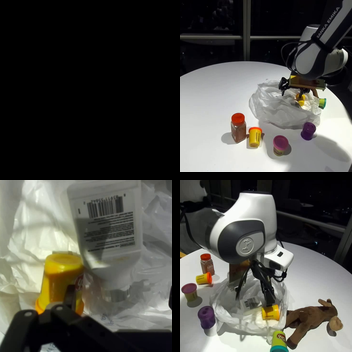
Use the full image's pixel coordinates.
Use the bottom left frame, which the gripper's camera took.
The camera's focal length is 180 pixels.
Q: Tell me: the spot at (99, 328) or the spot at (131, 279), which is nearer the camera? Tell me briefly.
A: The spot at (99, 328) is nearer.
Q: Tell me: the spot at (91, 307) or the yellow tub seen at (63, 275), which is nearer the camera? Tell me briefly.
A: The yellow tub seen at (63, 275) is nearer.
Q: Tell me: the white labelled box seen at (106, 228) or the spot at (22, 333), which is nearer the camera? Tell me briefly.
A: The spot at (22, 333) is nearer.
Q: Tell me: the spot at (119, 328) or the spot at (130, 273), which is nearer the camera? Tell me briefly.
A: The spot at (130, 273) is nearer.
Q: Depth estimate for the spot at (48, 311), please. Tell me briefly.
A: 11.9 cm.
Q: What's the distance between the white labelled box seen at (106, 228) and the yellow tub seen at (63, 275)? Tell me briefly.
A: 5.5 cm
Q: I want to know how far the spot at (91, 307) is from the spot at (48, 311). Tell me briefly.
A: ~8.7 cm
